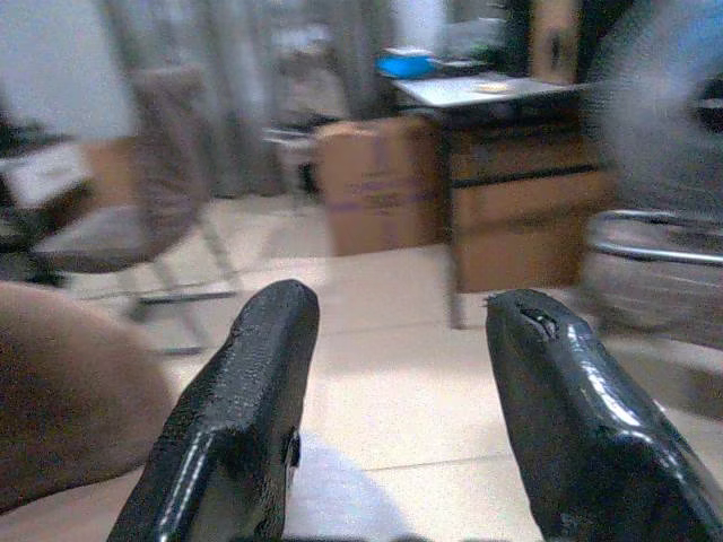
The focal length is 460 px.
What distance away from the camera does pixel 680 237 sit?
96.1cm

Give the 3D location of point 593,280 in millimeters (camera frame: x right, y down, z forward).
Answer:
(455, 19, 913)

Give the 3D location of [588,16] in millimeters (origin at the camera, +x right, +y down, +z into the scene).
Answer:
(521, -593, 1069)

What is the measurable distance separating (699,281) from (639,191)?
0.22 metres

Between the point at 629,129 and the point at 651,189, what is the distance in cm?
13.1

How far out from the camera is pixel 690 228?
99.3 cm

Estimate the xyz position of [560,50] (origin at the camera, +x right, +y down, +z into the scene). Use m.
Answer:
(0.502, -0.563, 1.172)

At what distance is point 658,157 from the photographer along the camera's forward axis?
0.87m

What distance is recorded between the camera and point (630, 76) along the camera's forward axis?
2.830ft

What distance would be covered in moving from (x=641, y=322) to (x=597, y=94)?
0.47 meters

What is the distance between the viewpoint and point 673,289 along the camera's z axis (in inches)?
33.29

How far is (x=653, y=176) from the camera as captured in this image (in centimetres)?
89.3

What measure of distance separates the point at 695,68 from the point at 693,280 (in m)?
0.37

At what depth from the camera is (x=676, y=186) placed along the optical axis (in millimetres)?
880

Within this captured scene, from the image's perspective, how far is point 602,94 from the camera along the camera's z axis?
3.027ft

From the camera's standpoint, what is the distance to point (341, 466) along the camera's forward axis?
0.70 metres
